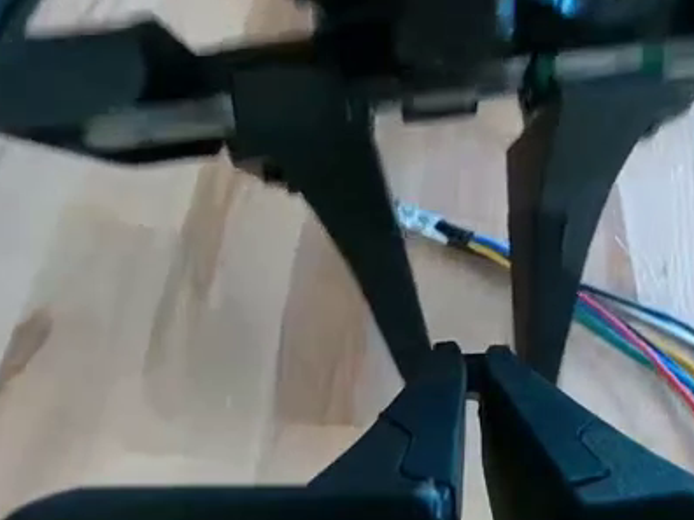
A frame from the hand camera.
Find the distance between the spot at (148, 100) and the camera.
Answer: 11.8 cm
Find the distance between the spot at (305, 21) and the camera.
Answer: 29.4 cm
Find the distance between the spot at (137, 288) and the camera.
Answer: 21.2 cm
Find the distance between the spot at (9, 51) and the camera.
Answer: 11.5 cm
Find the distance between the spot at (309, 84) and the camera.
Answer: 11.6 cm
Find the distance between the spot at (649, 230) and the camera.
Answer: 22.4 cm
